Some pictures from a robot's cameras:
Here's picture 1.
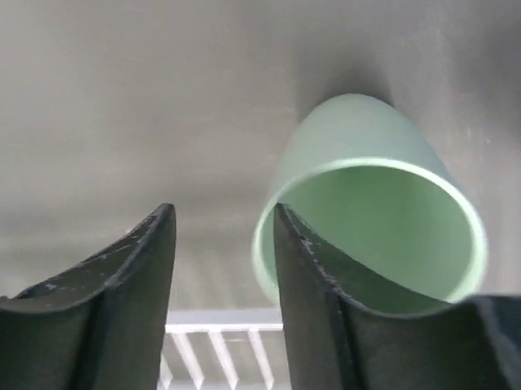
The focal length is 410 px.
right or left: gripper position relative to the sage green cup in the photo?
left
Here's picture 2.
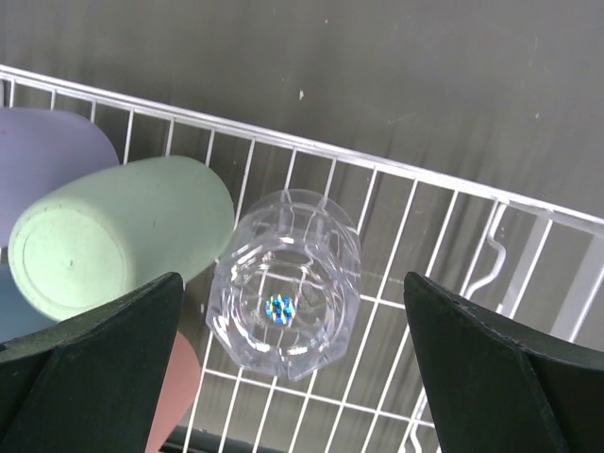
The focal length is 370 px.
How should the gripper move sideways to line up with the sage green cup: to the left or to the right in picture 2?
left
